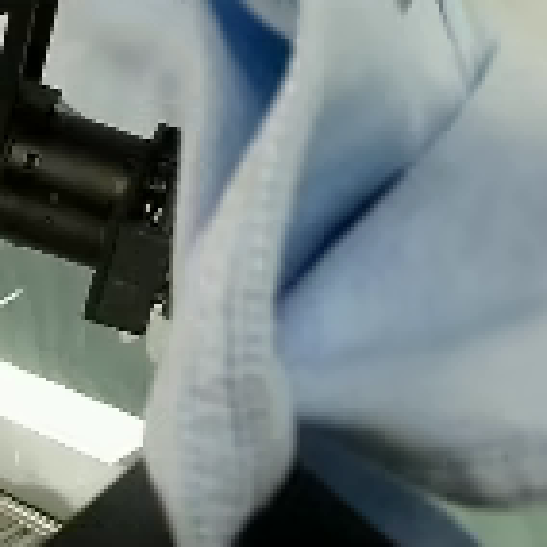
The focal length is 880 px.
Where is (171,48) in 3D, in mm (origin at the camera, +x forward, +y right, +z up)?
(436, -51, 112)

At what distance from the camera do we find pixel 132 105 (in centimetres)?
44.9

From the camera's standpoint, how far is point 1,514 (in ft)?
1.847

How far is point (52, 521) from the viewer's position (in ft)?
1.798

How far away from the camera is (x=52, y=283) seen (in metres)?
0.506

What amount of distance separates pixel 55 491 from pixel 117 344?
116mm

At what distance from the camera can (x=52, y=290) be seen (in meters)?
0.507

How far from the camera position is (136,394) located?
498 millimetres

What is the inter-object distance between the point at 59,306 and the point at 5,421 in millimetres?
95

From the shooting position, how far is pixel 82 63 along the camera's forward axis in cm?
45.6

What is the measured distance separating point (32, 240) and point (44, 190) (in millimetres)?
22

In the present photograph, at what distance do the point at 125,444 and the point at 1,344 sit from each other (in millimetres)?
101

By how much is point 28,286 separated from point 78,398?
0.238ft

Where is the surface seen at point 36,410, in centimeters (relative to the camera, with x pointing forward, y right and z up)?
(53.3, -14.5, -8.4)

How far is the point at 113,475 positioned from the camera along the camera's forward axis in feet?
1.704

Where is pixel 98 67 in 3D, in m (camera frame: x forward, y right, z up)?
(0.453, -0.091, 0.107)

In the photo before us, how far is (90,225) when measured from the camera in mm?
329
